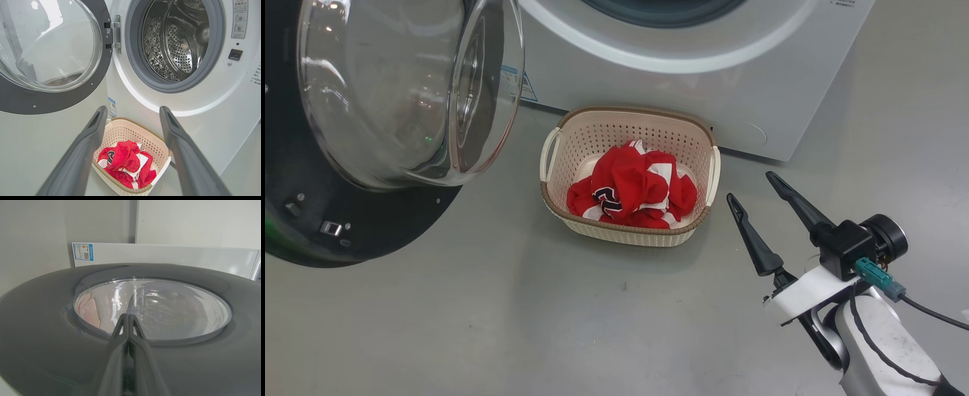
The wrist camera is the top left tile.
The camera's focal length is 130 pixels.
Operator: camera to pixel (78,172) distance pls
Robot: approx. 59 mm
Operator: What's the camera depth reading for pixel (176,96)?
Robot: approx. 413 mm
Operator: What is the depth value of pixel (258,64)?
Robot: approx. 245 mm
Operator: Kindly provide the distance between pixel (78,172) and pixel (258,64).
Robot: approx. 334 mm
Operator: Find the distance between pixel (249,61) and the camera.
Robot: approx. 260 mm
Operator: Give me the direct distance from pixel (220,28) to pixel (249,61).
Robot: approx. 89 mm
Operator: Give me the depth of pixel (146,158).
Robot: approx. 460 mm
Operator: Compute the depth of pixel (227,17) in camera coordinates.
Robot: approx. 271 mm
